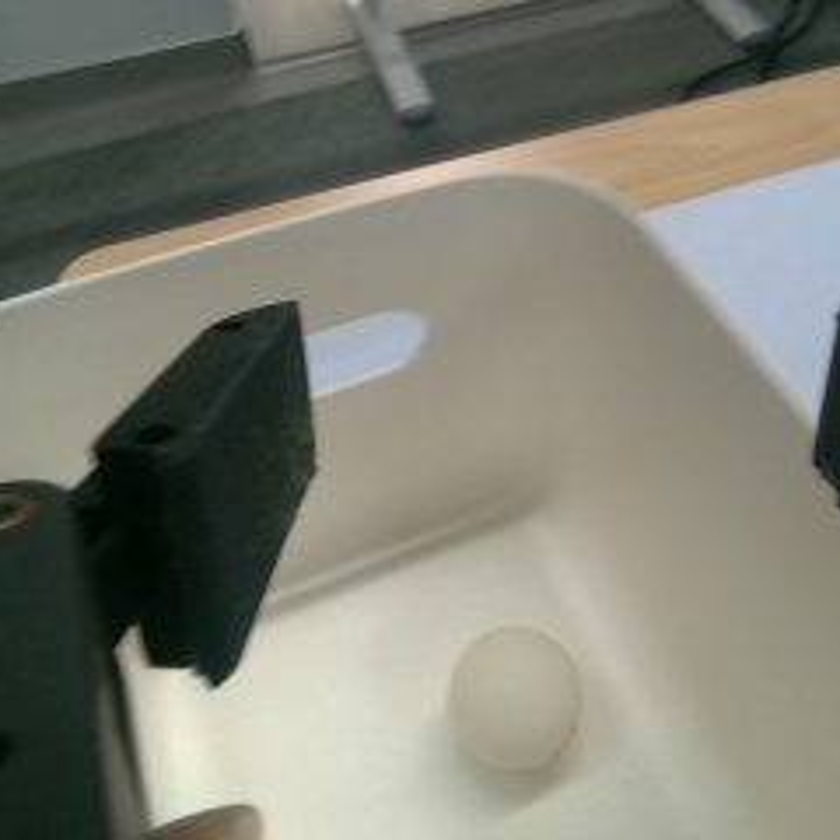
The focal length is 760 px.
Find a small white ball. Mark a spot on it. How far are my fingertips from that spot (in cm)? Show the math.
Where the fingertips would meet: at (551, 387), depth ≈ 10.8 cm
Small white ball: at (516, 677), depth ≈ 24.4 cm
Ahead = object depth − fingertip depth = 24.4 − 10.8 = 13.6 cm
Right of the fingertips ≈ -0.5 cm
Down from the fingertips ≈ 8.7 cm
Total distance = √(ahead² + right² + down²) = √(13.6² + (-0.5)² + 8.7²) = 16.2 cm
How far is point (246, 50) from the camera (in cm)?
165.1
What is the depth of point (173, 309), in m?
0.182
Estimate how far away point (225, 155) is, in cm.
150.5
